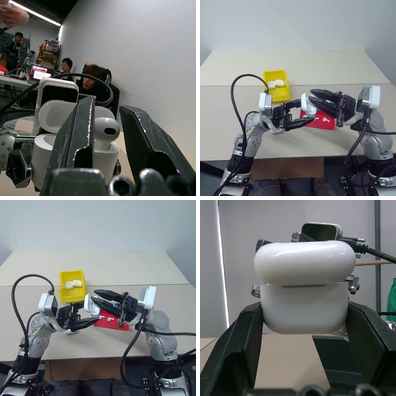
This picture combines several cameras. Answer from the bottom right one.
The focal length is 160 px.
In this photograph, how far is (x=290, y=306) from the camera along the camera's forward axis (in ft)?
0.290

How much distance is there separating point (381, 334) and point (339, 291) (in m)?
0.031

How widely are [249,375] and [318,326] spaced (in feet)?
0.142

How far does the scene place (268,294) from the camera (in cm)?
8.9

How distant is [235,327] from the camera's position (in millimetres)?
67

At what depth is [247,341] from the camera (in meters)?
0.062

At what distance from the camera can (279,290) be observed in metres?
0.087

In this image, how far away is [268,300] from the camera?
0.089 m

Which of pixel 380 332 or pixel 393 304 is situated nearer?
pixel 380 332

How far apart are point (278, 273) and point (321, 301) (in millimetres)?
29

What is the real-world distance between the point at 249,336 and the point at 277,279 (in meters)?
0.028

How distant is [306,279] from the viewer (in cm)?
7.6

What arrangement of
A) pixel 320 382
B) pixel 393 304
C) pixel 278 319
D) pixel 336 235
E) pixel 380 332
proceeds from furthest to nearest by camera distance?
pixel 393 304, pixel 320 382, pixel 336 235, pixel 278 319, pixel 380 332

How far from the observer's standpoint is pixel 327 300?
87mm

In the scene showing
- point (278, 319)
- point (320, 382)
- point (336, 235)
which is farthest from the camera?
point (320, 382)

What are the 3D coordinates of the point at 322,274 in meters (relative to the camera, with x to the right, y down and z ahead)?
(0.011, -0.011, 0.076)

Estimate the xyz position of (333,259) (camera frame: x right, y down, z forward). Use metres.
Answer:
(0.016, -0.017, 0.073)

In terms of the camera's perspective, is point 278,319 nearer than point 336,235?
Yes

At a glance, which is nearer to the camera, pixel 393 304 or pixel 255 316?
pixel 255 316

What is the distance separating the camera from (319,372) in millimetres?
371

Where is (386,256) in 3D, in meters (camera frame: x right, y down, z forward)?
(0.093, -0.043, 0.174)
